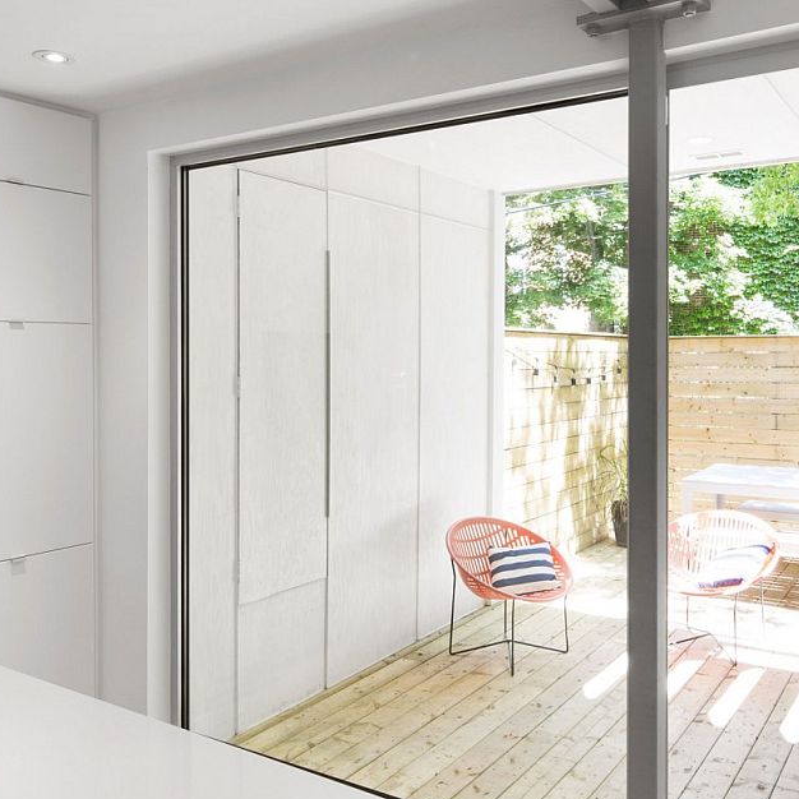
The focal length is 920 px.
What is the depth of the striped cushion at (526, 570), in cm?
258.6
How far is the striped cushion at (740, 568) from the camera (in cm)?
283.2
